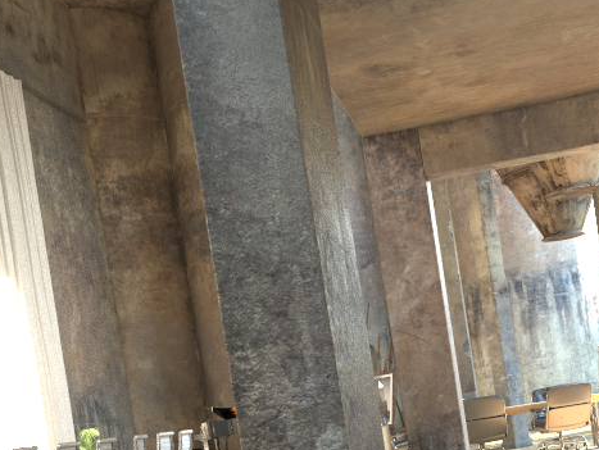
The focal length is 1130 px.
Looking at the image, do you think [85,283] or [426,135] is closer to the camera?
[426,135]

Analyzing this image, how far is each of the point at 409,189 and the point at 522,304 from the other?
13470 millimetres

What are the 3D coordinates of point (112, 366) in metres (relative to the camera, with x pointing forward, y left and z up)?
(26.22, 4.35, -3.25)

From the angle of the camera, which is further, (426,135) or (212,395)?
(212,395)

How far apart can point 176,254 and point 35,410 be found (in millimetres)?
7931

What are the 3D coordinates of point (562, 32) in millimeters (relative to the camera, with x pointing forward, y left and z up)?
(10054, -2257, 1618)

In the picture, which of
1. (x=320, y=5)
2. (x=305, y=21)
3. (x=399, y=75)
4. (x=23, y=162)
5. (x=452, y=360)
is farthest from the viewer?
(x=23, y=162)

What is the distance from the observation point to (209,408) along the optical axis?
24630 mm

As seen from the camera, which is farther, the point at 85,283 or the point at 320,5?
the point at 85,283

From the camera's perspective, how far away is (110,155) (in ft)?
92.2

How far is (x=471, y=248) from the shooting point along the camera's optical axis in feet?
84.6

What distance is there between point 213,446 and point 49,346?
22.3 ft

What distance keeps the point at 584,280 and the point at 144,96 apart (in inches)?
459

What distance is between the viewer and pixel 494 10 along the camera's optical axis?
928cm

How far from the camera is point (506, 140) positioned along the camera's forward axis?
484 inches

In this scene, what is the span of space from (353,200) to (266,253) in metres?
22.6

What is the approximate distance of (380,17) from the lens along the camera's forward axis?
906cm

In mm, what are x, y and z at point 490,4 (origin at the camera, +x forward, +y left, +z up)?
(9129, -1482, 1669)

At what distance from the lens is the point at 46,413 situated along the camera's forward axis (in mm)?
21773

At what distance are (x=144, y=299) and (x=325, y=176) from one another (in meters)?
22.8

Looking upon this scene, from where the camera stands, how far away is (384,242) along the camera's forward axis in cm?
1239

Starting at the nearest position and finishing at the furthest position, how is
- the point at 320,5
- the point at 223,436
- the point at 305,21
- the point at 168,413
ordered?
the point at 305,21 → the point at 320,5 → the point at 223,436 → the point at 168,413

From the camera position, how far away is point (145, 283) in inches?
1091
